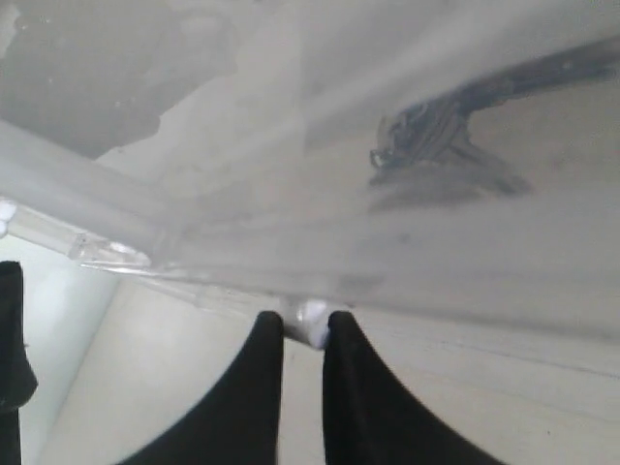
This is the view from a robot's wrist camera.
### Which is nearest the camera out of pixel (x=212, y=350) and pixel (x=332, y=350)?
Pixel (x=332, y=350).

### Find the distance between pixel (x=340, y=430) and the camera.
8.7 cm.

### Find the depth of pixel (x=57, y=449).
67.5 cm.

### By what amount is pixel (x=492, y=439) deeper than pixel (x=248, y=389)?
9.2 cm.

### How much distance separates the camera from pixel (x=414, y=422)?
7.0 cm.

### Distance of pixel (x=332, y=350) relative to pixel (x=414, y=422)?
3.0 cm.

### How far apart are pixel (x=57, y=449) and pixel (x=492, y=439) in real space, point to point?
70.1 cm.

